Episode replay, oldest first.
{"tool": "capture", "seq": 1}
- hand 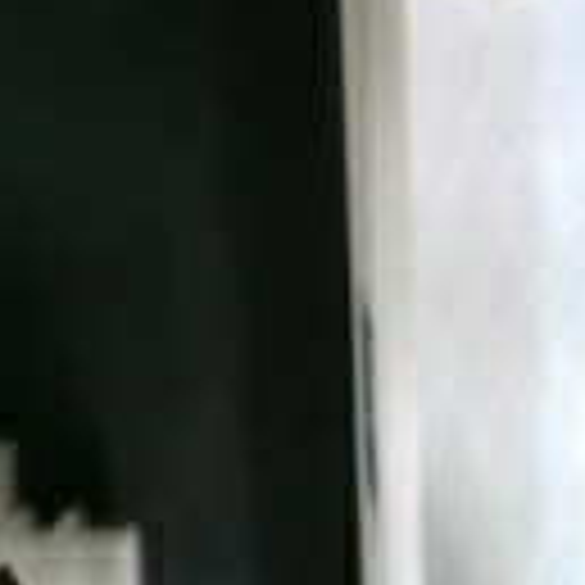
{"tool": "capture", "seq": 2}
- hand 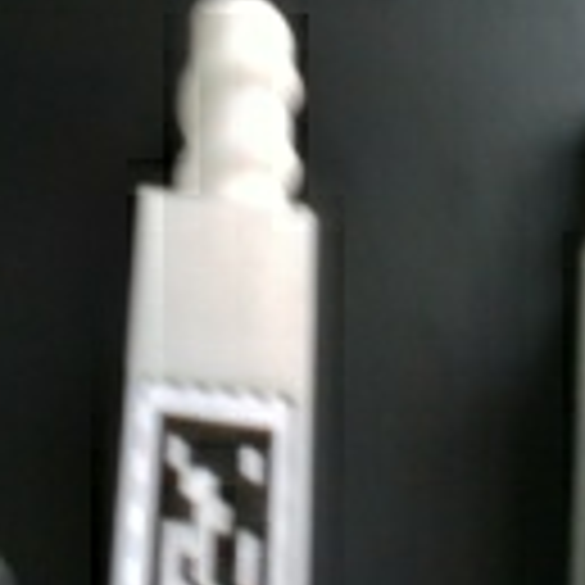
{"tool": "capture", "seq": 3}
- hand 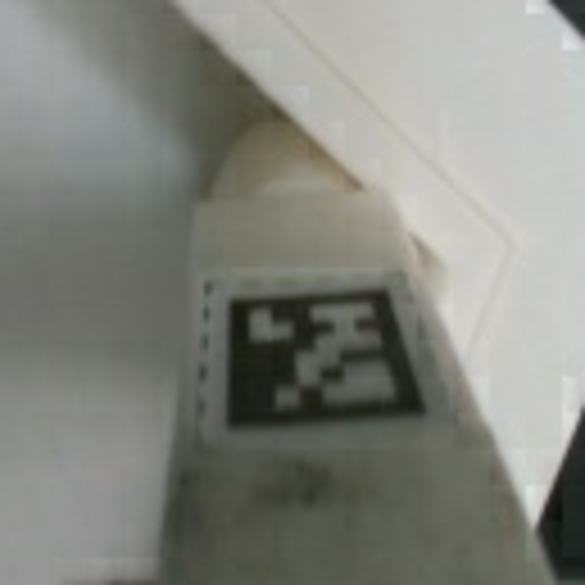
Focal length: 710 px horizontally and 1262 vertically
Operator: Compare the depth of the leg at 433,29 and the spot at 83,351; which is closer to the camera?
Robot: The leg at 433,29.
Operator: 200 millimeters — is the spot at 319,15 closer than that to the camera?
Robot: Yes.
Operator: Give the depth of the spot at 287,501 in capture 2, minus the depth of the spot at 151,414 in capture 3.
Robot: -30 millimeters.
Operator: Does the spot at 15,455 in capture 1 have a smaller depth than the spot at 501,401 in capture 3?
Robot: No.
